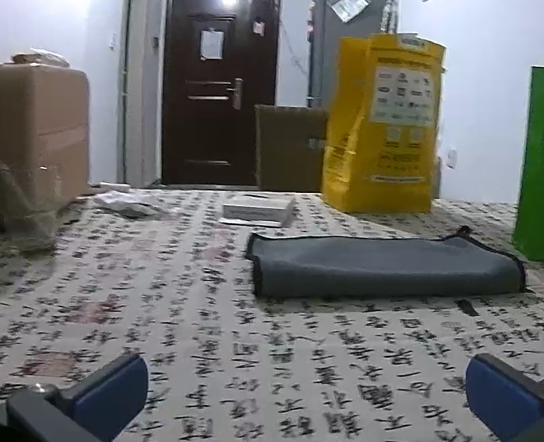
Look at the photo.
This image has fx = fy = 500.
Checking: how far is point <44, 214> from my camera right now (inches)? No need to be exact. approx. 23 in
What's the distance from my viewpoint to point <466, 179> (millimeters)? approx. 2042 mm
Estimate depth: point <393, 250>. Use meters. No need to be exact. approx. 0.58 m
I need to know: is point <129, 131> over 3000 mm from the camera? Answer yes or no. yes
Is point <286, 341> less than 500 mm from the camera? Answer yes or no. yes
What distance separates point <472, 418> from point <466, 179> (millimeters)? approx. 1927 mm
